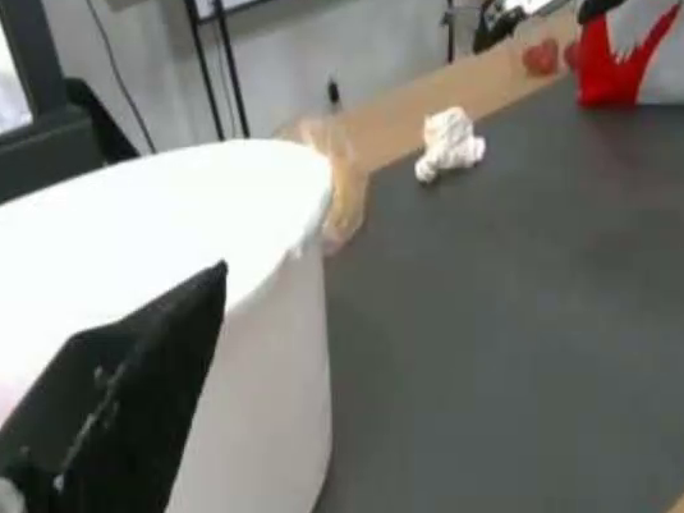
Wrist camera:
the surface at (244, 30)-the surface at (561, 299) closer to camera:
The surface at (561, 299).
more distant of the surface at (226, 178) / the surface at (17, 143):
The surface at (17, 143).
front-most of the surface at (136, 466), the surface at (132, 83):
The surface at (136, 466).
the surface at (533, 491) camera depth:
22.7 cm.
